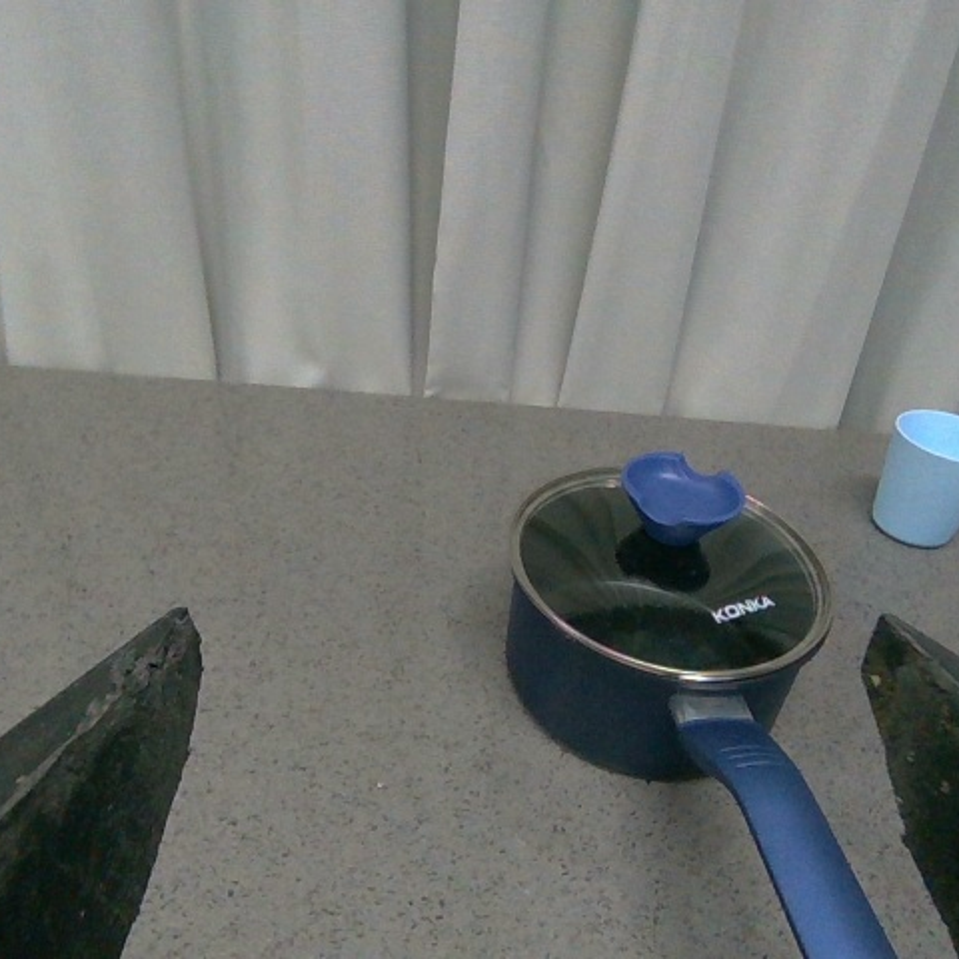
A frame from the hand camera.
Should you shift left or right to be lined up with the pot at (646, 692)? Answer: Going by the photo, right.
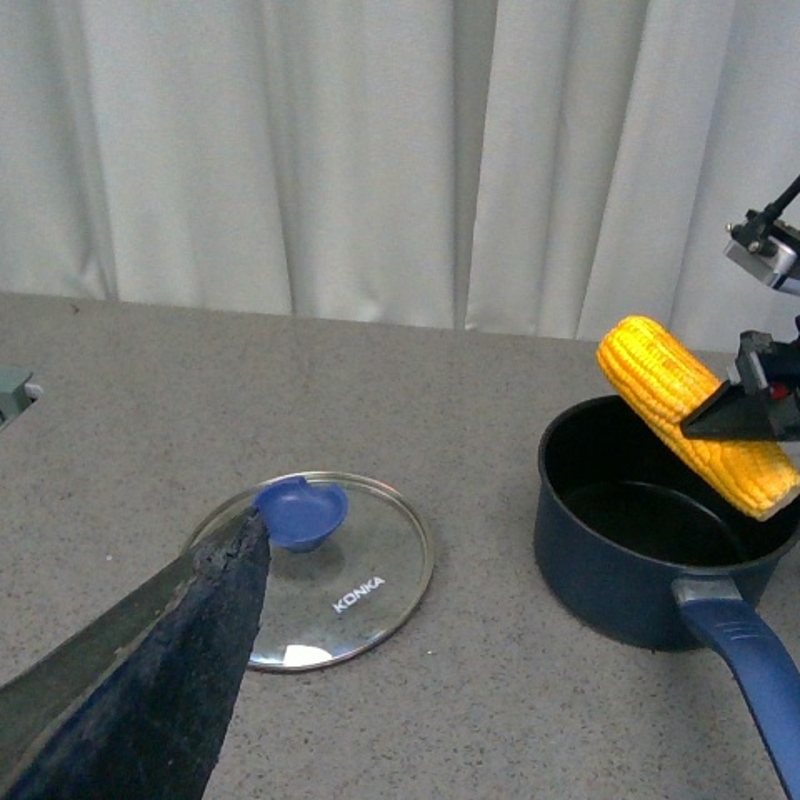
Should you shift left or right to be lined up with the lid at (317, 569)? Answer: Going by the photo, left.
